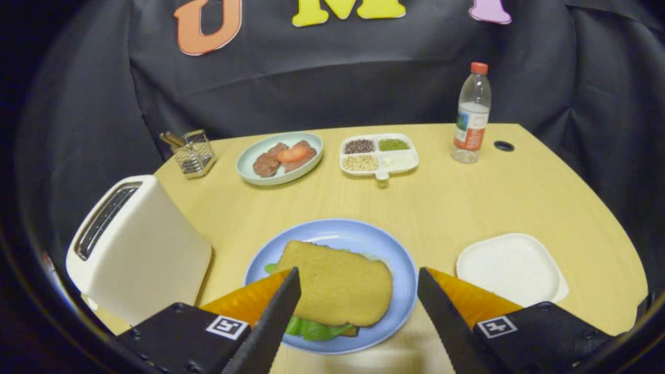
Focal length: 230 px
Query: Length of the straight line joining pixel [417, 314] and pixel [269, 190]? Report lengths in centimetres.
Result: 35.8 cm
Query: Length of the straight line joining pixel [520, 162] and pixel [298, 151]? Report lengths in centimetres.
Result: 51.8 cm
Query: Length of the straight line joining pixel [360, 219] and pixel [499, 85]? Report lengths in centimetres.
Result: 74.0 cm
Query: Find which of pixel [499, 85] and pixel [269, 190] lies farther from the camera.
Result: Pixel [499, 85]
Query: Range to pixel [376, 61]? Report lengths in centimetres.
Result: 61.1 cm
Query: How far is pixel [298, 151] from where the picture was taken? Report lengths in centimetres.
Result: 51.2 cm
